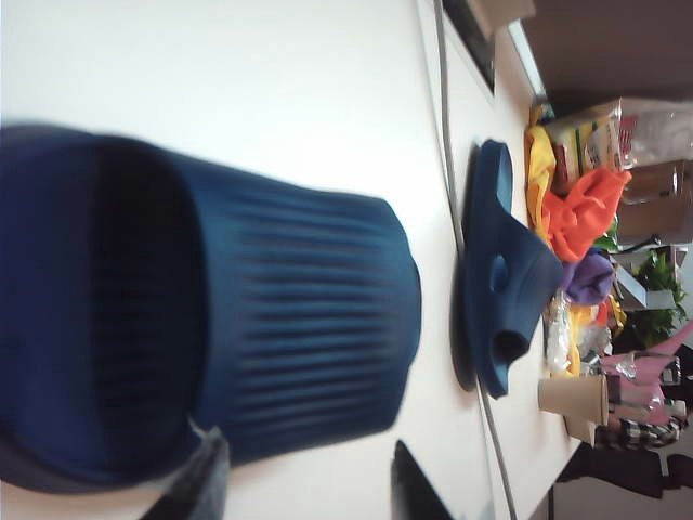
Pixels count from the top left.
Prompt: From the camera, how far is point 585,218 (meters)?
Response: 0.842 meters

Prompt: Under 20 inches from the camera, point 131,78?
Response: yes

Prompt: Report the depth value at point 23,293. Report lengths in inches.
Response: 5.0 inches

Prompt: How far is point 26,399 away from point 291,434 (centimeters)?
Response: 8.6 centimeters

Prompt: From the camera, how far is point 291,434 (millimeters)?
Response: 179 millimeters

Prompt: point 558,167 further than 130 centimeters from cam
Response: no

